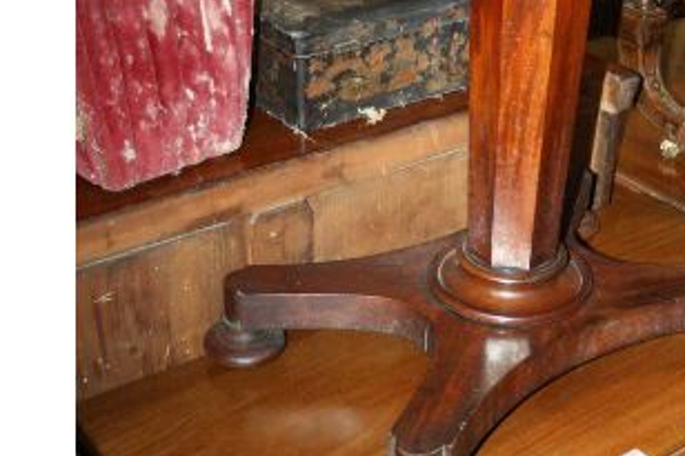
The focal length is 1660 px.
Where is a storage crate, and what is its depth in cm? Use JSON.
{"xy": [361, 30], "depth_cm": 209.4}
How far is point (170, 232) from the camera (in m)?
1.96
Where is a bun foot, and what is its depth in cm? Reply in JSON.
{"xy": [241, 343], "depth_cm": 198.5}
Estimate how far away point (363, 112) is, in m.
2.16
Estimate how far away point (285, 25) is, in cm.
207.0
